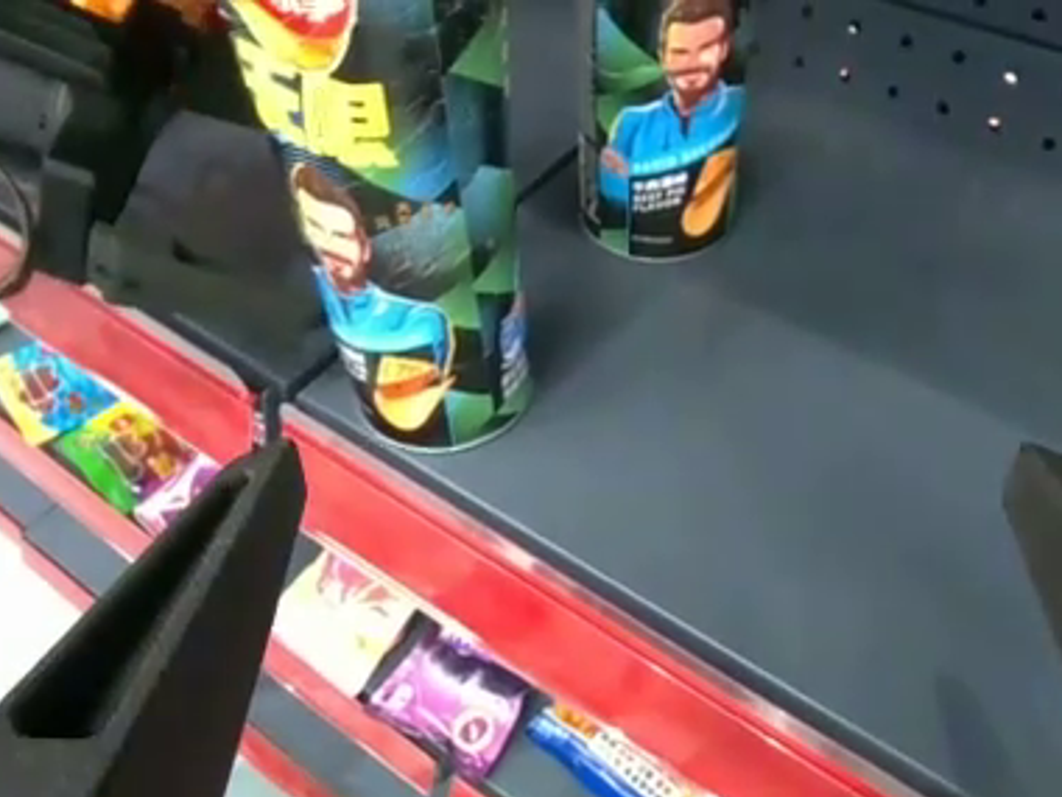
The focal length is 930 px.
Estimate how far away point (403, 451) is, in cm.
32.3
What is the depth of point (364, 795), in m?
1.063
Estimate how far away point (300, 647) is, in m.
0.739
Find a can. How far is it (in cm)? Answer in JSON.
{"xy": [669, 43], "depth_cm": 31.1}
